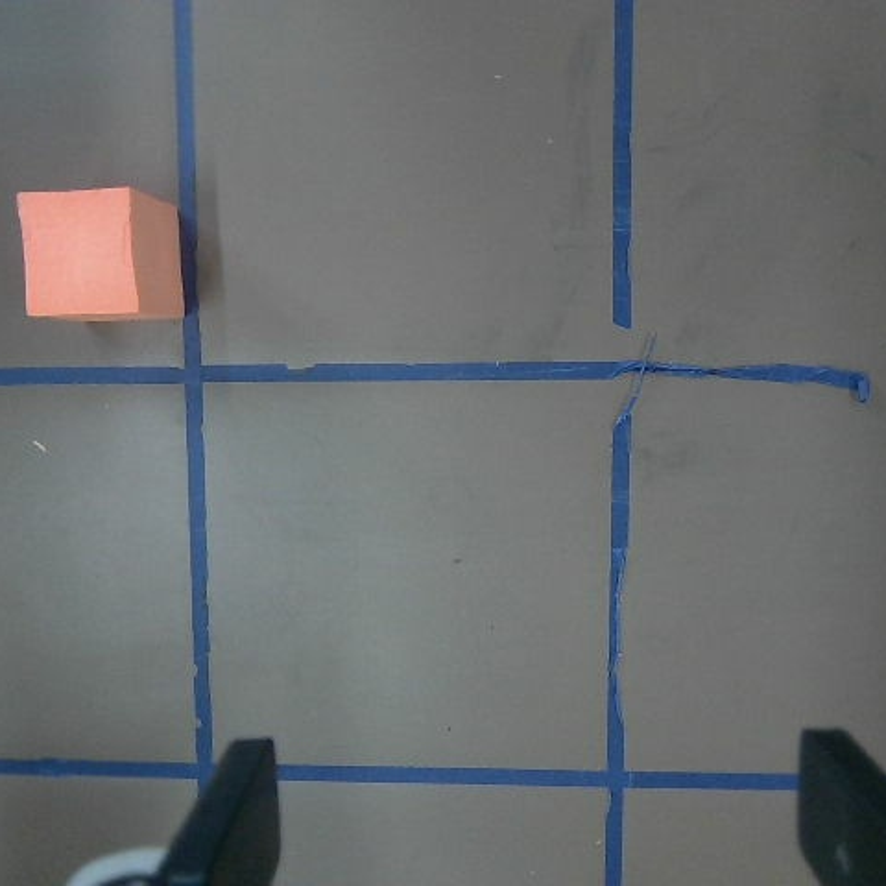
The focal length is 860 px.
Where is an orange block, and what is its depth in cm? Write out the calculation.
Location: (102, 250)
Endpoints: (24, 259), (179, 251)
Apparent size = √((179 − 24)² + (259 − 251)²) = 155 px
Actual size ≈ 7.7 cm
Distance from the camera = focal length × actual size ÷ apparent size = 860 × 7.7 ÷ 155 = 42.7 cm
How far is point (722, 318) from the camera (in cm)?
47.0
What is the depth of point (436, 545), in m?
0.490
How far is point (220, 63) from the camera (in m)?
0.470
